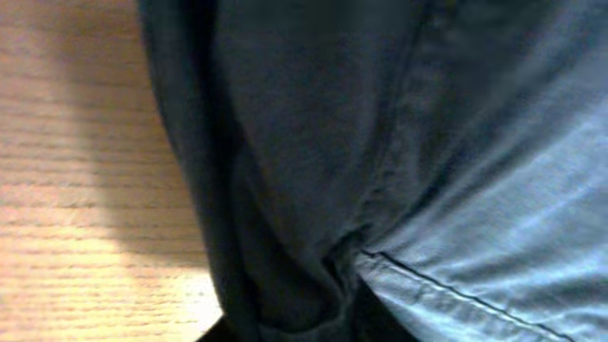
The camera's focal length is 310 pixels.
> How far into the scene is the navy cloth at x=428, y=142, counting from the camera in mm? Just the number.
87
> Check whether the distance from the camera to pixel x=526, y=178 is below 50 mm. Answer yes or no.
no
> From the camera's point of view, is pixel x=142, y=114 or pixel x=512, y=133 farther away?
pixel x=512, y=133
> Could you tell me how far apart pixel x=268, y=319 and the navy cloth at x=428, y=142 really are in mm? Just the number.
65
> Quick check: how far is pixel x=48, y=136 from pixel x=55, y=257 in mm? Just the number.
34
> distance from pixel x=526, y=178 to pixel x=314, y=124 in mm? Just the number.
74
